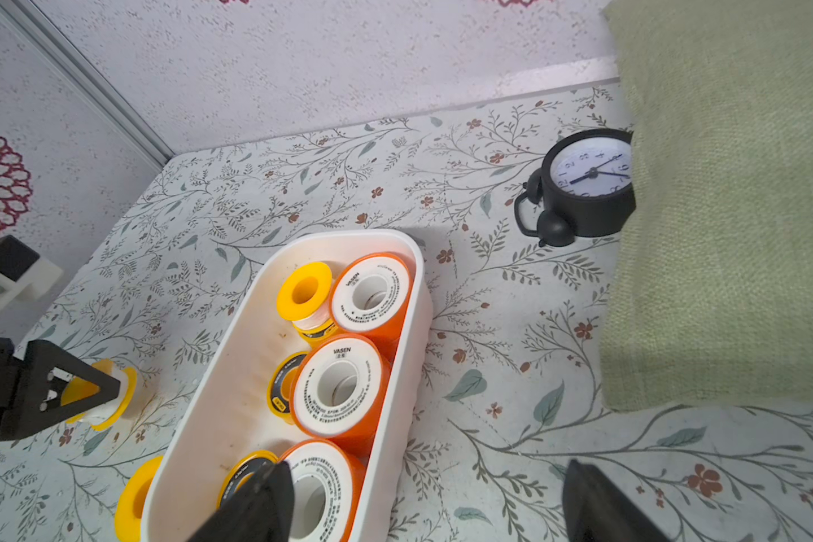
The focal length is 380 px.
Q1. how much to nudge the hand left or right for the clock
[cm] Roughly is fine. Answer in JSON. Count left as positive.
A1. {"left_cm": -13}

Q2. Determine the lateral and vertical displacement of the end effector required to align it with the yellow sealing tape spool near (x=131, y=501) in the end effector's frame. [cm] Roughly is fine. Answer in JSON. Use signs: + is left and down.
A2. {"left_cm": 24, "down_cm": 20}

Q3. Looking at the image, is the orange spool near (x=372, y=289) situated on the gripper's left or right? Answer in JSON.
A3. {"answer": "left"}

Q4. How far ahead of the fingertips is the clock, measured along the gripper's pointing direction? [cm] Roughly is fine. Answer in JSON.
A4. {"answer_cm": 27}

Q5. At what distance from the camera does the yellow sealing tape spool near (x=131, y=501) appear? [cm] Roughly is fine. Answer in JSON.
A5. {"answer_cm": 30}

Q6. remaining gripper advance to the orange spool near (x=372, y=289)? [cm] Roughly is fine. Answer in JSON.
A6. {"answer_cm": 22}

